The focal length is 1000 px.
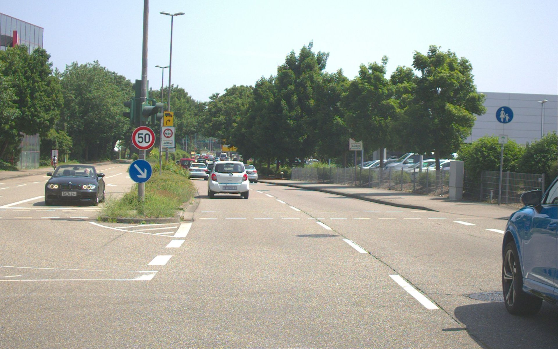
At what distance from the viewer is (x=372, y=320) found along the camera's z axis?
9349mm

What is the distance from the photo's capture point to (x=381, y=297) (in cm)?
1080

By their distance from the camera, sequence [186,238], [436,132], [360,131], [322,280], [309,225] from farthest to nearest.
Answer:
[360,131]
[436,132]
[309,225]
[186,238]
[322,280]

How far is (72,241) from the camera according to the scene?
18.1 metres

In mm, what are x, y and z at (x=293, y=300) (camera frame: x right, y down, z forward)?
(176, 1364, 10566)

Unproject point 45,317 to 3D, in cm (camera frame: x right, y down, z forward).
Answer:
(-220, 138, 943)

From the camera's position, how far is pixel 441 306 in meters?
10.2

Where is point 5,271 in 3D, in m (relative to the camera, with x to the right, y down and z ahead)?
(-3.61, 1.32, 13.26)

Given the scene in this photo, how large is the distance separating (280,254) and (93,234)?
18.6 feet

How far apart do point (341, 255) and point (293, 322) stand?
6415 mm

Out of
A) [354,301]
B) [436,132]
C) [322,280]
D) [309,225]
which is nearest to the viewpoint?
[354,301]

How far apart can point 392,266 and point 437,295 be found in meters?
3.01

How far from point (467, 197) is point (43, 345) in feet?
100

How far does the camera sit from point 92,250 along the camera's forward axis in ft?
53.9

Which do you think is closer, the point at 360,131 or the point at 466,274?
the point at 466,274

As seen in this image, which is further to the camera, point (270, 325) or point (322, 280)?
point (322, 280)

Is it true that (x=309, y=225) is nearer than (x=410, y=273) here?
No

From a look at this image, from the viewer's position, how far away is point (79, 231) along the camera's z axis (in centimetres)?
2038

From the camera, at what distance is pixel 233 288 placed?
11577mm

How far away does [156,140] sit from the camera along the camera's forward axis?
24933 millimetres

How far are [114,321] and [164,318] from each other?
1.58 feet

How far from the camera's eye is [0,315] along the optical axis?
955 cm

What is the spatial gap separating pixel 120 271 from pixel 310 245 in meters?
5.04
